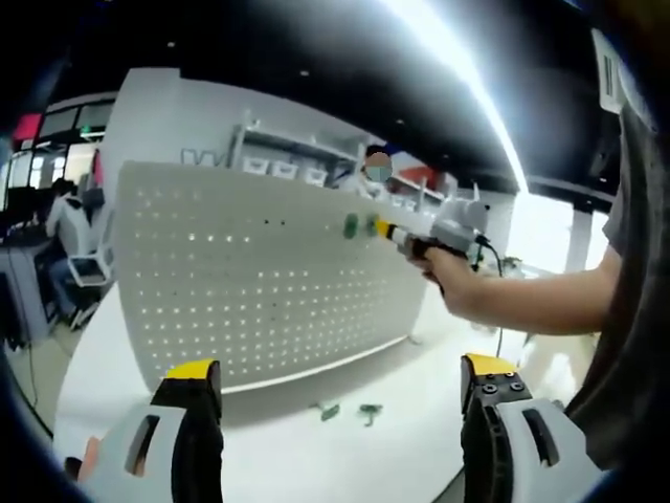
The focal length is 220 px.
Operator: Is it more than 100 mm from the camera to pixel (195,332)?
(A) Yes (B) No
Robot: A
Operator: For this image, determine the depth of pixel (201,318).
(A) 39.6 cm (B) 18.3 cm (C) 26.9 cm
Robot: C
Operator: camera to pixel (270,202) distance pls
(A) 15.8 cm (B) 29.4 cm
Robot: B
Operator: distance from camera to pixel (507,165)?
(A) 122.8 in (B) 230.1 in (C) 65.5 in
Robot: A
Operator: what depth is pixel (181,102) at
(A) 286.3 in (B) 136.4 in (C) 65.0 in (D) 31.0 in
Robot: C
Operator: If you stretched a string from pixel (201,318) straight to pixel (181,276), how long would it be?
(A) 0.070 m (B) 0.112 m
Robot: A
